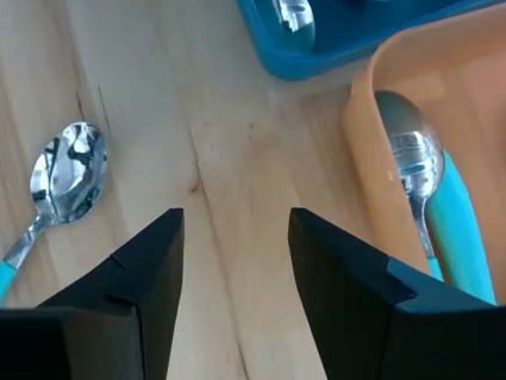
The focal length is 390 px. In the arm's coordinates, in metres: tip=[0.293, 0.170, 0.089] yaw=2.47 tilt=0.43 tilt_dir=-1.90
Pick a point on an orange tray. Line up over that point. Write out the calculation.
Orange tray: pixel (485, 66)
Spot straight below the gripper: (259, 211)
Error right in the image ≈ 0.112 m
Error up in the image ≈ 0.073 m
Image right, in the arm's axes = (cos(yaw), sin(yaw)) = (cos(2.47), sin(2.47)) = (-0.783, 0.622)
Image up, in the arm's axes = (-sin(yaw), cos(yaw)) = (-0.622, -0.783)
Move = error right · image right + error up · image up = 0.112 · (-0.783, 0.622) + 0.073 · (-0.622, -0.783) = (-0.133, 0.013) m
Goal = tip + move = (0.293, 0.170) + (-0.133, 0.013) = (0.160, 0.183) m
Length of the move = √((-0.133)² + 0.013²) = 0.134 m
Lined up already (within 0.02 m)? 0.134 ≥ 0.02, so no
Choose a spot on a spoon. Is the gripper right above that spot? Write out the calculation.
Spoon: pixel (69, 172)
Spot straight below the gripper: (259, 211)
Error right in the image ≈ -0.089 m
Error up in the image ≈ 0.019 m
Image right, in the arm's axes = (cos(yaw), sin(yaw)) = (cos(2.47), sin(2.47)) = (-0.783, 0.622)
Image up, in the arm's axes = (-sin(yaw), cos(yaw)) = (-0.622, -0.783)
Move = error right · image right + error up · image up = -0.089 · (-0.783, 0.622) + 0.019 · (-0.622, -0.783) = (0.058, -0.070) m
Goal = tip + move = (0.293, 0.170) + (0.058, -0.070) = (0.351, 0.100) m
Length of the move = √(0.058² + (-0.070)²) = 0.091 m
Lined up (within 0.02 m)? 0.091 ≥ 0.02, so no
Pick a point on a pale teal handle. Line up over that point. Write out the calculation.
Pale teal handle: pixel (453, 219)
Spot straight below the gripper: (259, 211)
Error right in the image ≈ 0.089 m
Error up in the image ≈ -0.002 m
Image right, in the arm's axes = (cos(yaw), sin(yaw)) = (cos(2.47), sin(2.47)) = (-0.783, 0.622)
Image up, in the arm's axes = (-sin(yaw), cos(yaw)) = (-0.622, -0.783)
Move = error right · image right + error up · image up = 0.089 · (-0.783, 0.622) + (-0.002) · (-0.622, -0.783) = (-0.068, 0.057) m
Goal = tip + move = (0.293, 0.170) + (-0.068, 0.057) = (0.225, 0.227) m
Length of the move = √((-0.068)² + 0.057²) = 0.089 m
Lined up already (within 0.02 m)? 0.089 ≥ 0.02, so no
